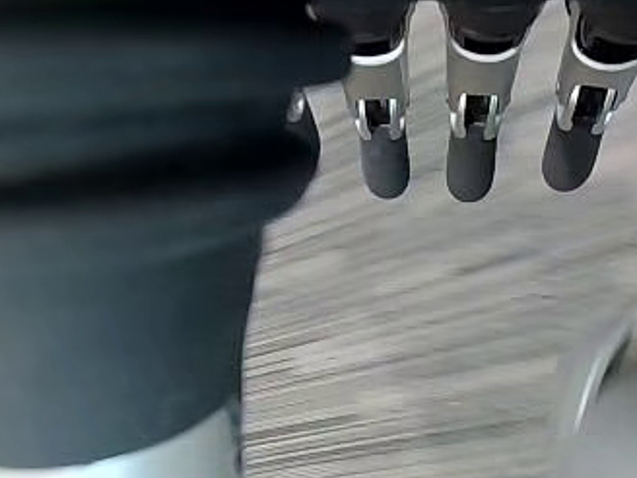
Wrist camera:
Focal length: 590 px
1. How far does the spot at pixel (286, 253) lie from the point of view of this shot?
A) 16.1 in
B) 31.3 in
B)
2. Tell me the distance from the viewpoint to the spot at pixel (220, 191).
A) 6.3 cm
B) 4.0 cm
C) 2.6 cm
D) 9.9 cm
A)
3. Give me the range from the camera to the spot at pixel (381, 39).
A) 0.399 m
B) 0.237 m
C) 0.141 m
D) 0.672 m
C)
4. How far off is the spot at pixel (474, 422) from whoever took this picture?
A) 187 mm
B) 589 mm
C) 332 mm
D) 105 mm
B)
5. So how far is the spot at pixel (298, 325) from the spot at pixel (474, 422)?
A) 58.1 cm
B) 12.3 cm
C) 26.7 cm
C)
